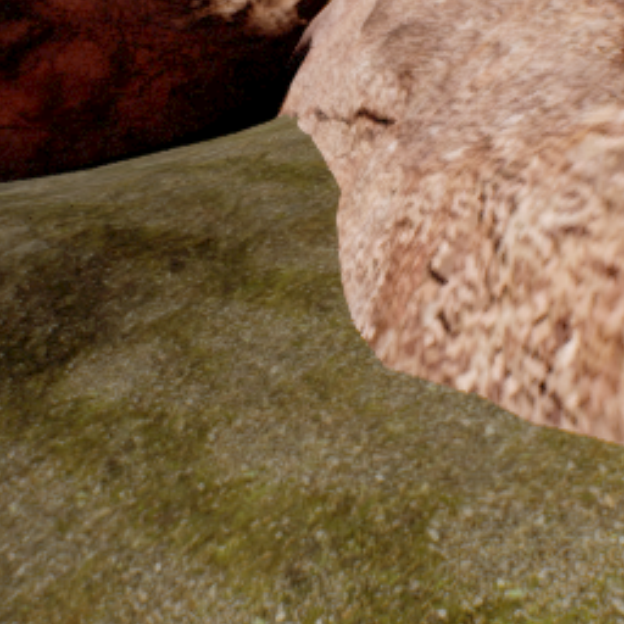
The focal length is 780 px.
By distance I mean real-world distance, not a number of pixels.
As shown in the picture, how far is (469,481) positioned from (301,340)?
3528 millimetres

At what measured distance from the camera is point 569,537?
5511mm

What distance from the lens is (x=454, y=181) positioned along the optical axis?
8.83 metres

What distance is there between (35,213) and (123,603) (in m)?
9.59

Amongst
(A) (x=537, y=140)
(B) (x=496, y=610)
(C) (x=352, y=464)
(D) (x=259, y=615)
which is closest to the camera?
(B) (x=496, y=610)

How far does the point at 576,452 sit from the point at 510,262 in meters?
2.05

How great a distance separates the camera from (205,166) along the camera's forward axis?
53.5 ft

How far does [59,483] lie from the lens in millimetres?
8573

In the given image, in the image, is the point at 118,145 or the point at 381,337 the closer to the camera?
the point at 381,337

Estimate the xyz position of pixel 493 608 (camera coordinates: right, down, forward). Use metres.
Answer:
(1.11, 1.74, 5.31)

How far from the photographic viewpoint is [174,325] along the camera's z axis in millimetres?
10762

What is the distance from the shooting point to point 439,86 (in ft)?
38.4

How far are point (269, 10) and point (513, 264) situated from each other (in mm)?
26892

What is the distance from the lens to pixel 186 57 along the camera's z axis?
27.6 metres

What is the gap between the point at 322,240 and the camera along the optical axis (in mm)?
11778

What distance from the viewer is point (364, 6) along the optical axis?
23.6 metres

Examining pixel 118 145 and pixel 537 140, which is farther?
pixel 118 145

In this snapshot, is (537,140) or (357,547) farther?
(537,140)

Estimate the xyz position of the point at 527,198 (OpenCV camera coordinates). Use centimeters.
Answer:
(211, -115, 764)

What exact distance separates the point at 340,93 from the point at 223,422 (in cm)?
871

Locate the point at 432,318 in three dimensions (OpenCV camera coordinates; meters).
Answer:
(1.23, 0.00, 8.21)

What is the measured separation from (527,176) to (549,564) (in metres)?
3.82

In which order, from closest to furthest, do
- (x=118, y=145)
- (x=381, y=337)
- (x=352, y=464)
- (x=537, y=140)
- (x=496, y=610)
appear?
(x=496, y=610), (x=352, y=464), (x=537, y=140), (x=381, y=337), (x=118, y=145)
